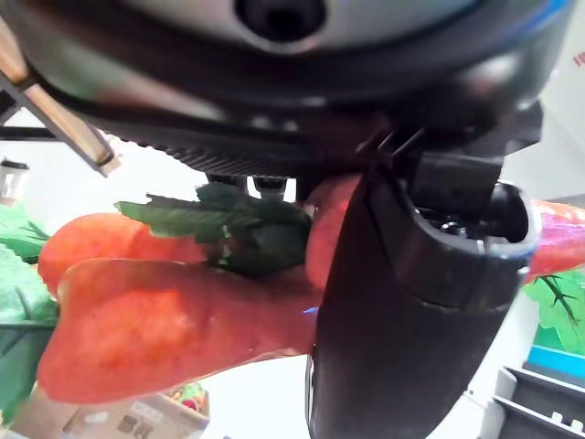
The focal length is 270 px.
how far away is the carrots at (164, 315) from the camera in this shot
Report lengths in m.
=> That's 0.069 m.
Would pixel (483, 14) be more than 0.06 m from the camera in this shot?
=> no
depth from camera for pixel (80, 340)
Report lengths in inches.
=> Pixel (80, 340) sits about 2.6 in away.
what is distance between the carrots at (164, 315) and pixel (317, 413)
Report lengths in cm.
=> It's about 4.7 cm.
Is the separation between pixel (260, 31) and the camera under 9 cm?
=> yes
